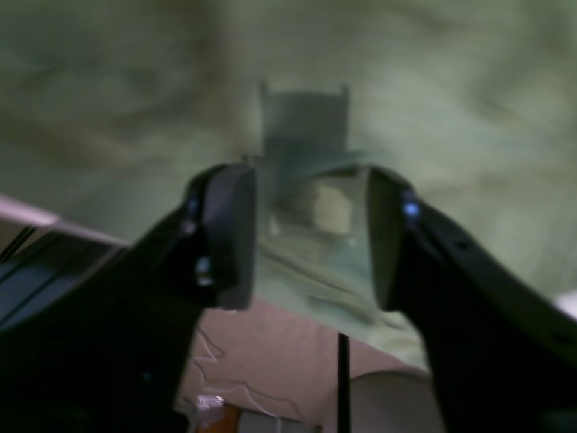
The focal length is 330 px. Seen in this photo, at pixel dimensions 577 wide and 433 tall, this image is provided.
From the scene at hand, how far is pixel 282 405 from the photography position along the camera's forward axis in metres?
1.54

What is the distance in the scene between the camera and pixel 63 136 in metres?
0.16

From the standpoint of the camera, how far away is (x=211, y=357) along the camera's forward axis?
1434 millimetres

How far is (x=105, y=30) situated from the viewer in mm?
135

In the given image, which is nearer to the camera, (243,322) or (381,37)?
(381,37)

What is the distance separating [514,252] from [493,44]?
0.11 metres

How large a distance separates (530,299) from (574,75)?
117mm

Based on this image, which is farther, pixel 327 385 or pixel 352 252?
pixel 327 385

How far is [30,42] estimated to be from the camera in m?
0.14

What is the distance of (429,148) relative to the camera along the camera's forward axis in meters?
0.15

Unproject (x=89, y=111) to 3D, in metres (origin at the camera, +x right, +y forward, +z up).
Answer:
(-0.088, 0.152, 0.047)

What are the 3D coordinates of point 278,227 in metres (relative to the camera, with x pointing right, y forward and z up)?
(-0.005, 0.175, -0.006)

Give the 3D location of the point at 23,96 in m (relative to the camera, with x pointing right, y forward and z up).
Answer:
(-0.117, 0.152, 0.053)

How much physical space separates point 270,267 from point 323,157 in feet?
0.23

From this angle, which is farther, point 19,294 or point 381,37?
point 19,294

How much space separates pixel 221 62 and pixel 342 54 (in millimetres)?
50

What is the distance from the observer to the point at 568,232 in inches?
6.27

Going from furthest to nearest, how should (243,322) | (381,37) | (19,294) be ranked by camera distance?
(243,322) → (19,294) → (381,37)

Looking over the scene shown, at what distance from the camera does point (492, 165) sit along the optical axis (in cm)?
14.8

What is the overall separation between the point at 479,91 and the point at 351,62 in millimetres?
56

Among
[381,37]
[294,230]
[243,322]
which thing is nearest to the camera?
[381,37]

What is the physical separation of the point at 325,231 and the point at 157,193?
8.9cm

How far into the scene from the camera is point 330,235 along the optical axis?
17.3 cm
